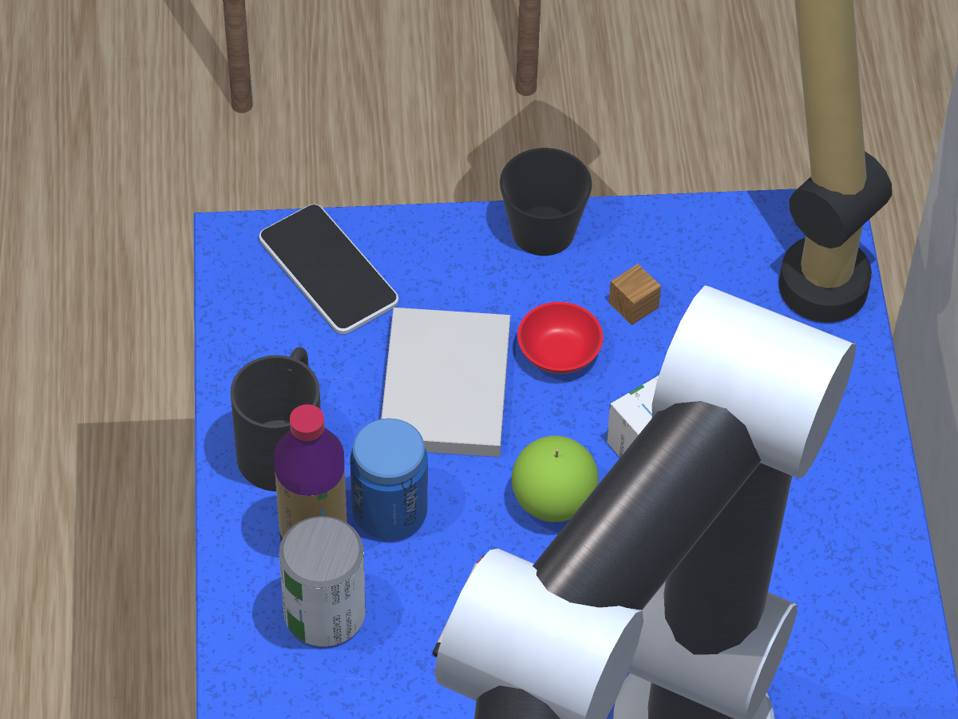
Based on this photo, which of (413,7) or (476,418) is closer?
(476,418)

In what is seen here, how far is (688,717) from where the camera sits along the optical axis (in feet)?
7.661

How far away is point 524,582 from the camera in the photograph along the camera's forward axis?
1.969 m

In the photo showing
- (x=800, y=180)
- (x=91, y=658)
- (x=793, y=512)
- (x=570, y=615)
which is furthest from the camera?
(x=800, y=180)

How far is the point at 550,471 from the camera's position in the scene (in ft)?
8.254

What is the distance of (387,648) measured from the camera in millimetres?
2487

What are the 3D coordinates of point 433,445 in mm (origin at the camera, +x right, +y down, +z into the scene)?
(-43, 81, 2602)

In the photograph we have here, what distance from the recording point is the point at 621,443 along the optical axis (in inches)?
102.11

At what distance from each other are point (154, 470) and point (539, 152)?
81.5 cm

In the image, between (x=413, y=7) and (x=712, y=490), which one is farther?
(x=413, y=7)

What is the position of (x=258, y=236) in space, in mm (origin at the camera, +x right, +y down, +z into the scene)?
(-221, -123, 2762)

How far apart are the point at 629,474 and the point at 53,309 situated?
1.621 meters

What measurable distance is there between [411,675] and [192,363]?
1033mm

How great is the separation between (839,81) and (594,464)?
0.414 m

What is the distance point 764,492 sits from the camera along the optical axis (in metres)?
2.070

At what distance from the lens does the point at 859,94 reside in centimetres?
252.3

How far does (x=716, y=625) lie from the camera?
2.212m
